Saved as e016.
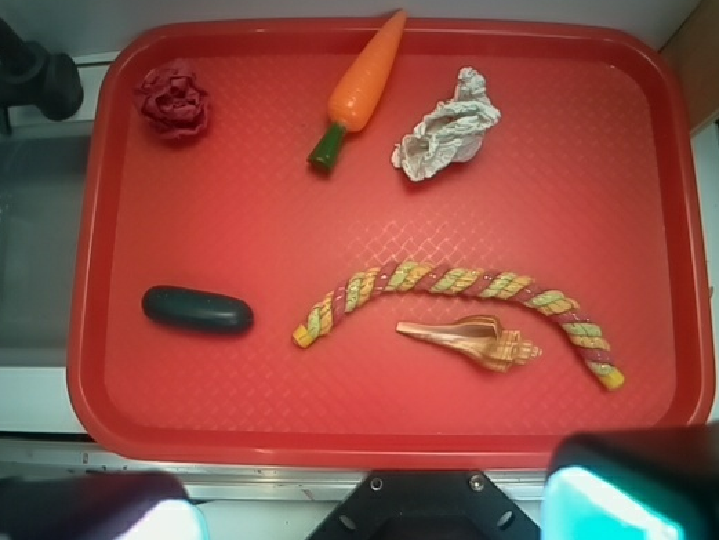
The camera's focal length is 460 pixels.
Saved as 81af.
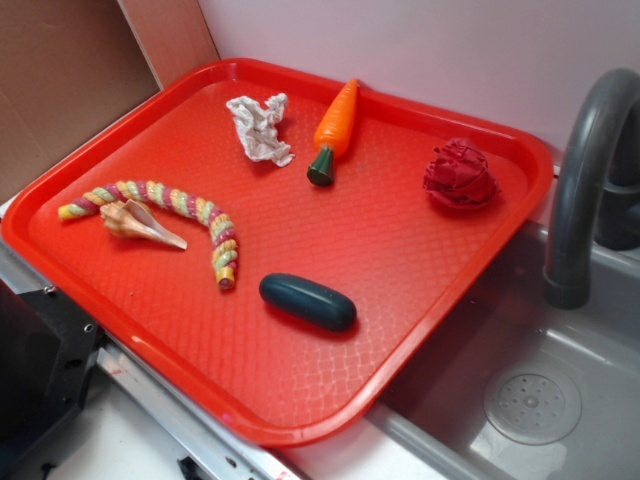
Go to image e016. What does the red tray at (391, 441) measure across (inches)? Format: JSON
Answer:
{"estimate_in": 9.4}
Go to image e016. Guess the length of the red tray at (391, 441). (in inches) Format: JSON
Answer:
{"estimate_in": 14.6}
